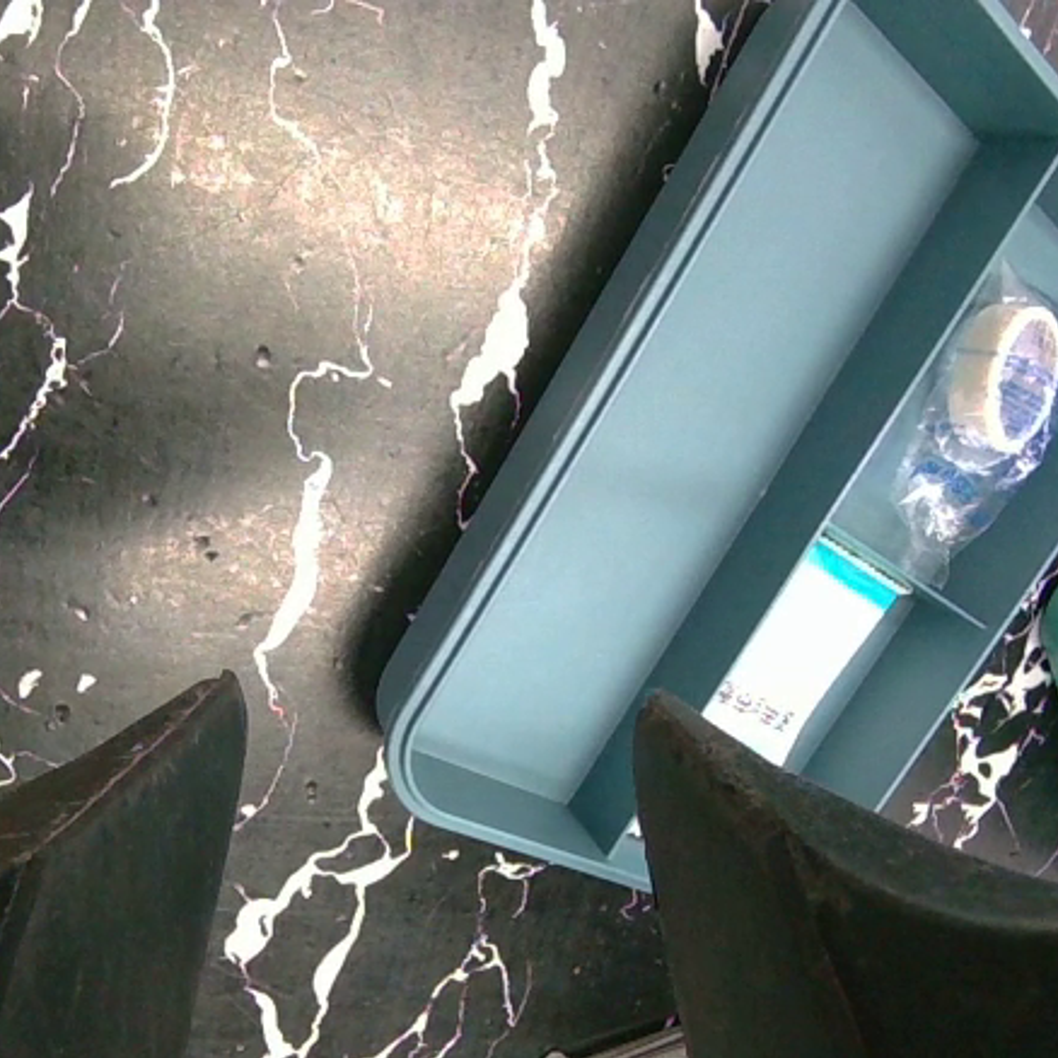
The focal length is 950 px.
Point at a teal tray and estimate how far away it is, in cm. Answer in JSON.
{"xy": [887, 146], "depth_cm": 22.7}
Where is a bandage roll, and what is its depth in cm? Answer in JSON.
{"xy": [1006, 368], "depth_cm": 24.0}
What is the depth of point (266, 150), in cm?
18.4
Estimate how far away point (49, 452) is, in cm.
19.1
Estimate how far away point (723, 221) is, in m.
0.220
